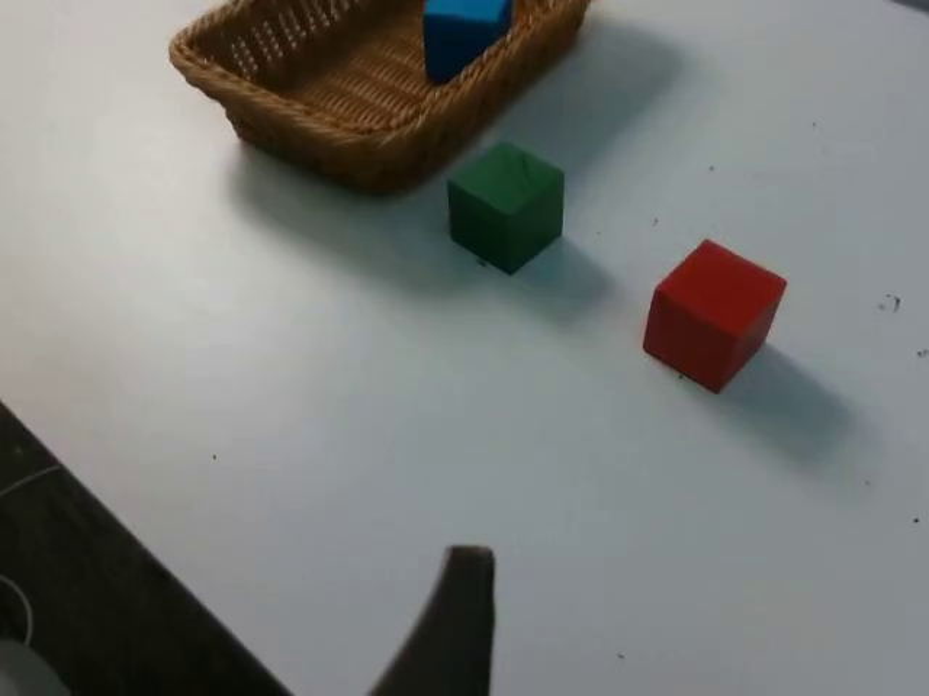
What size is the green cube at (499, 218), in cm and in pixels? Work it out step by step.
Physical span ≈ 6.6 cm
Edges: (479, 256), (532, 156)
Span in the image = √((532 − 479)² + (256 − 156)²) = 113 px
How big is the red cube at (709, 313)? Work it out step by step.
Physical span ≈ 6.7 cm
Edges: (680, 371), (739, 256)
Span in the image = √((739 − 680)² + (371 − 256)²) = 129 px
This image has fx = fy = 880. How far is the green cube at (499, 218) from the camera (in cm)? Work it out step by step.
Depth = focal length × physical span / span in the image = 880 × 6.6 / 113 = 51.4 cm
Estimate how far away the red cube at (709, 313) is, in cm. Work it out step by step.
Depth = focal length × physical span / span in the image = 880 × 6.7 / 129 = 45.7 cm
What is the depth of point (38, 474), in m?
1.341
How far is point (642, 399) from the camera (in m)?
0.475
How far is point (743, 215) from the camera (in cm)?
55.8
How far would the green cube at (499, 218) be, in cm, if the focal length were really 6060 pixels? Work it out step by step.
Depth = focal length × physical span / span in the image = 6060 × 6.6 / 113 = 353.9 cm
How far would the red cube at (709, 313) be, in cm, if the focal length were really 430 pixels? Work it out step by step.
Depth = focal length × physical span / span in the image = 430 × 6.7 / 129 = 22.3 cm
